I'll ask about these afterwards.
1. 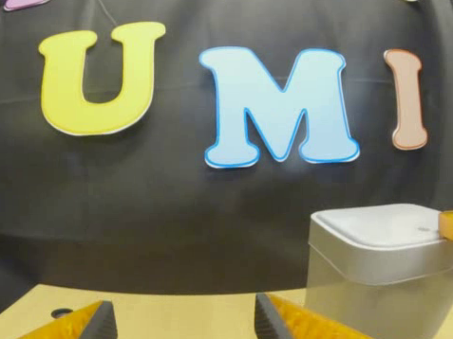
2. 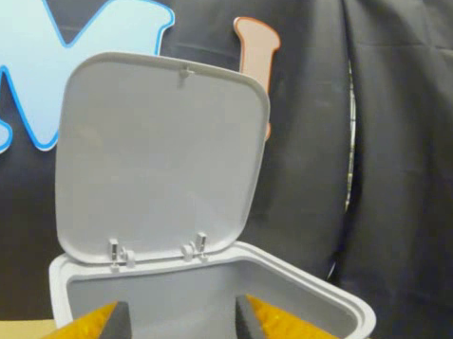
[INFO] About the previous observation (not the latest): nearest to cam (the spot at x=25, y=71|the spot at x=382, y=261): the spot at x=382, y=261
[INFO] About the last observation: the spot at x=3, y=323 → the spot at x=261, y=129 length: 585 millimeters
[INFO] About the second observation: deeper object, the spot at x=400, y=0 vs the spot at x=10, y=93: the spot at x=400, y=0
